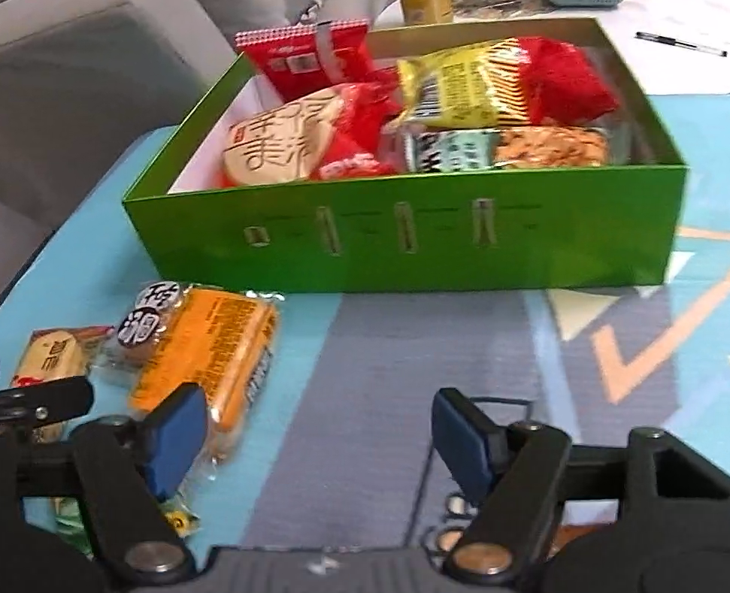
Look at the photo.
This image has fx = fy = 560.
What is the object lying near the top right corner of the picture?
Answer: A black pen.
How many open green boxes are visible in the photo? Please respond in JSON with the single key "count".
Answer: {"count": 1}
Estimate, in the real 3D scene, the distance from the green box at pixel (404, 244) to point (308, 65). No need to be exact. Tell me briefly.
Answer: Point (308, 65) lies at a distance from the green box at pixel (404, 244) of about 16 cm.
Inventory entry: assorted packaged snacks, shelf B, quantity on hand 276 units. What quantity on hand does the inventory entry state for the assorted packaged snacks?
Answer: The inventory entry states a quantity on hand of 276 units.
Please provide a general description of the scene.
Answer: An open green box holding several packaged snacks rests on a surface covered with a blue and grey patterned cloth. More wrapped items lie in front of the box on the left, and the two jaws of a gripper are visible in the foreground.
